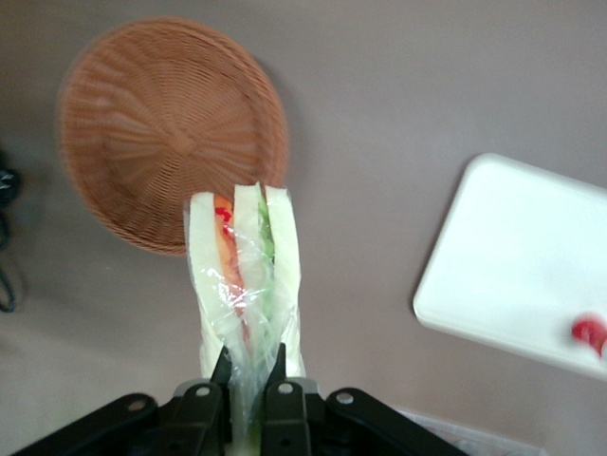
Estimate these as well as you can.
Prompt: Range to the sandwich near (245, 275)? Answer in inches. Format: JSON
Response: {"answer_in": 5.4}

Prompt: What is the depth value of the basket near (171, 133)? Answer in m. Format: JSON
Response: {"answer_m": 0.507}

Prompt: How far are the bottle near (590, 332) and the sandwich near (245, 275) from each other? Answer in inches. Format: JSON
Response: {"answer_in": 25.7}

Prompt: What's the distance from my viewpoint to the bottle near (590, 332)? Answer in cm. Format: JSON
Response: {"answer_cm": 57.2}

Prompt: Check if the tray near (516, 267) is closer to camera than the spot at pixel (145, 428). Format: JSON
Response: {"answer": false}

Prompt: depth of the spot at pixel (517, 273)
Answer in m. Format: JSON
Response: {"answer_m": 0.562}

